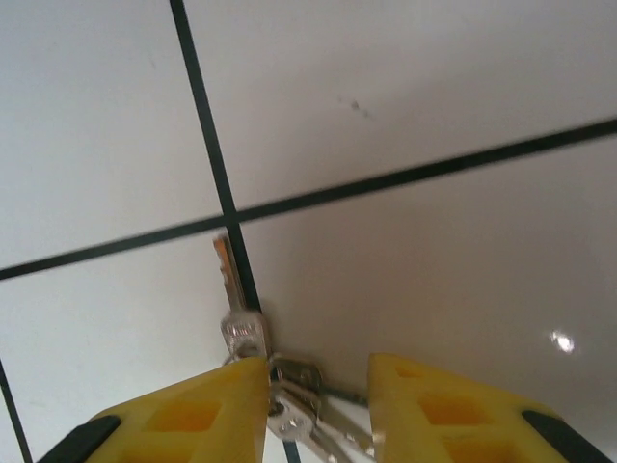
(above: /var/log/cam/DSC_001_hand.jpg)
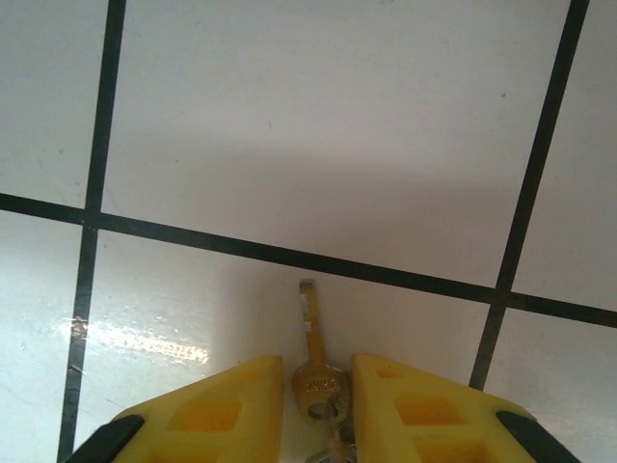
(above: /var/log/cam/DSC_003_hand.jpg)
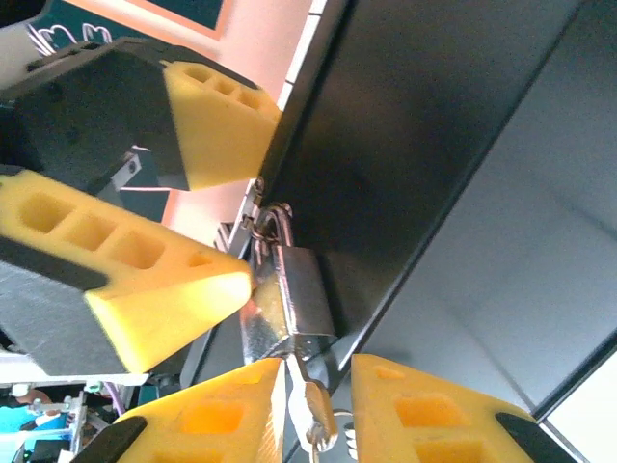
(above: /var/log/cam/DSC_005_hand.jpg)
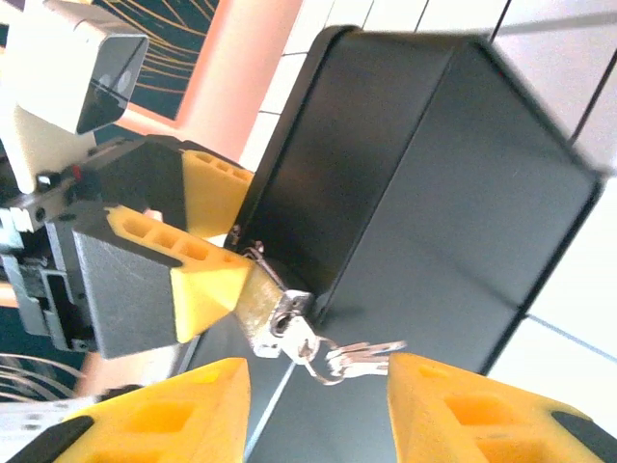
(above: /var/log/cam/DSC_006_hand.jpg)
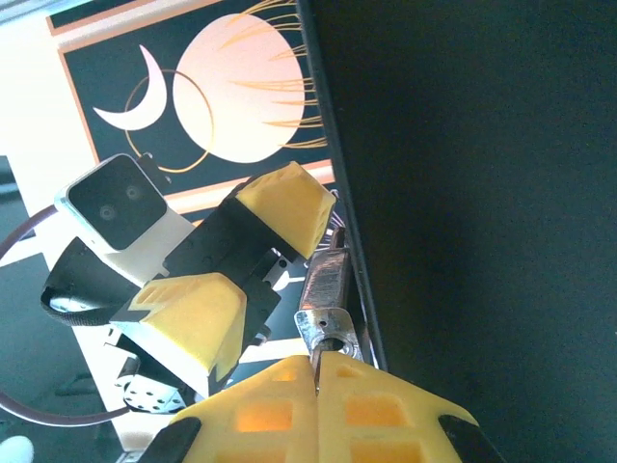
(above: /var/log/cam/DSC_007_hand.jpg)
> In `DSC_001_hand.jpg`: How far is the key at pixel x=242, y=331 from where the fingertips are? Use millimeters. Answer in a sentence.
The key at pixel x=242, y=331 is located 26 mm from the end effector's fingertips.
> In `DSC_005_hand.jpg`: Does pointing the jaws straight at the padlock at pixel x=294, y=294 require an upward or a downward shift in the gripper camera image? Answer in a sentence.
For the fingers to point right at the padlock at pixel x=294, y=294, the wrist-cam view says move up.
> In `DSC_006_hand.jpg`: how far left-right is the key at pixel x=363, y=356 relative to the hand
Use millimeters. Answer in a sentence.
In the left-right direction, the key at pixel x=363, y=356 is displaced from the claw by 19 mm to the right.
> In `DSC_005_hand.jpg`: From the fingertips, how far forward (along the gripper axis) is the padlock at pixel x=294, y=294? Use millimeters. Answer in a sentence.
The gripper's remaining advance to be level with the padlock at pixel x=294, y=294 is 13 mm.
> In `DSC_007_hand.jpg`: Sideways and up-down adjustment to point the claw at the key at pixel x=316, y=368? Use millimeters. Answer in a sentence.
The gripper is lined up with the key at pixel x=316, y=368 once it moves 0 mm to the left and 10 mm up.
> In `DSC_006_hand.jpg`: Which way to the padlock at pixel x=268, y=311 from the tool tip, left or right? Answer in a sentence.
Relative to my fingers, the padlock at pixel x=268, y=311 is on my left.
